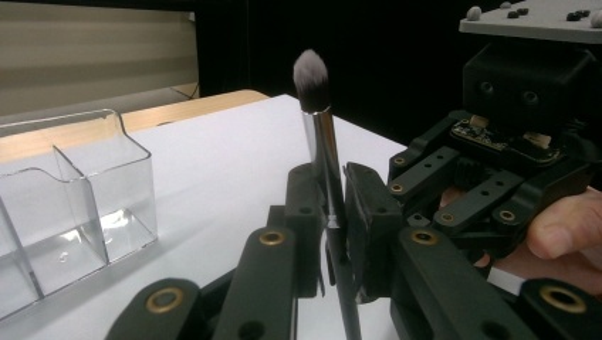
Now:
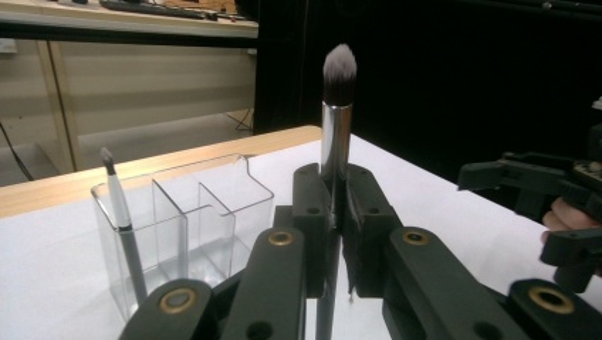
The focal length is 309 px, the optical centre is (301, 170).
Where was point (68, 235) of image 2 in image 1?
out of view
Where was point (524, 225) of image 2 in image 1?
hidden
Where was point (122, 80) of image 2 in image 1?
[40, 50]
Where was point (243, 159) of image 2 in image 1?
[116, 115]
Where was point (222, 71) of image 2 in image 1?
[162, 40]
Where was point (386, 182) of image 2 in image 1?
hidden
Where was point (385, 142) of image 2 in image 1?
[337, 108]
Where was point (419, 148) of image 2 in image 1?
[370, 112]
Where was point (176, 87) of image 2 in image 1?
[109, 58]
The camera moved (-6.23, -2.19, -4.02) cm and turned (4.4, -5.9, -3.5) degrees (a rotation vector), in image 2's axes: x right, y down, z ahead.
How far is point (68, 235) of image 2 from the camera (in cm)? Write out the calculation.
In image 1: out of view, so can't triangulate
Depth by eye ≈ 30.1 cm
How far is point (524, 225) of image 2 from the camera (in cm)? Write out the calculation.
In image 1: hidden, so can't triangulate
Depth by eye ≈ 46.8 cm
